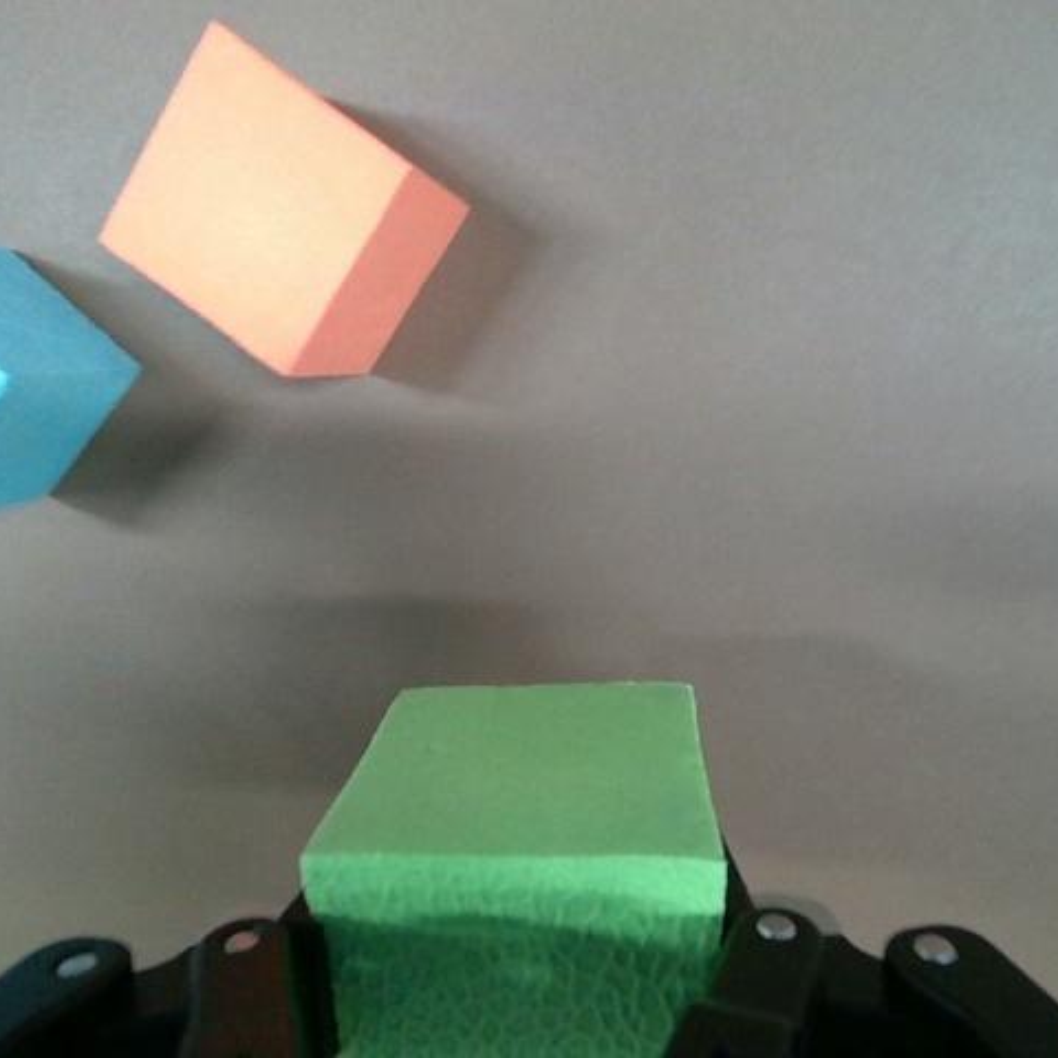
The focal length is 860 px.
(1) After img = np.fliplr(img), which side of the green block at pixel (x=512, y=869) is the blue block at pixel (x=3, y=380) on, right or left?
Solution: Right.
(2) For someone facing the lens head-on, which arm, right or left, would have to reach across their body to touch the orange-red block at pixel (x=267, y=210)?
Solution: Left.
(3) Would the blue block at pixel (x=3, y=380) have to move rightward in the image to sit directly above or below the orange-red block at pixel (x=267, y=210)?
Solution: Yes.
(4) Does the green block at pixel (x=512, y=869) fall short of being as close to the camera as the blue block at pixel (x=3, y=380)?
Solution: No.
